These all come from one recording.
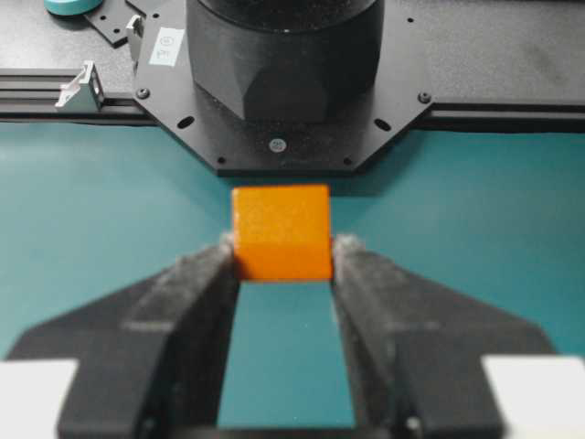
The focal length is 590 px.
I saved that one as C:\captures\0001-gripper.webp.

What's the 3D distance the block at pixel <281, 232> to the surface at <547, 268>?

23.7 cm

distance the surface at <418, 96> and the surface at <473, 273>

11.5 cm

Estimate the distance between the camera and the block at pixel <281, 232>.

15.4 cm

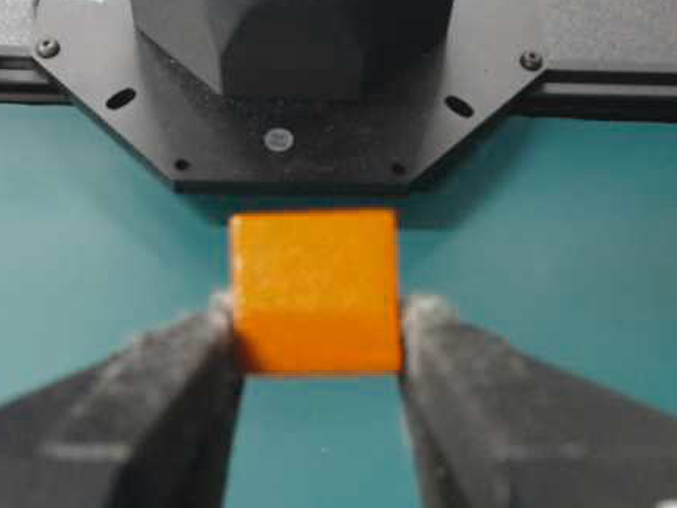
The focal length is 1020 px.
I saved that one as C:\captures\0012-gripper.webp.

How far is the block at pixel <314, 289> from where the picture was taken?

15.3 cm

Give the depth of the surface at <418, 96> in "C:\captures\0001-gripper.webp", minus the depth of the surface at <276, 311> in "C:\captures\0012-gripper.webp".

21.4 cm

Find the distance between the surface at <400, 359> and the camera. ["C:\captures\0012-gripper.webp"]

15.3 cm

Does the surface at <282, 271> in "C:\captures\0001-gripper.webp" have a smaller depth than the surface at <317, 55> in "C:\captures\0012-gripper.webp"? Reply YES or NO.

YES

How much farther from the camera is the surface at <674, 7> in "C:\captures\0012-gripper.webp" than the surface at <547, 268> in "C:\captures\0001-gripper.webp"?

9.5 cm

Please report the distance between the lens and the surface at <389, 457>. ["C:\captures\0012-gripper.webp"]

31.3 cm

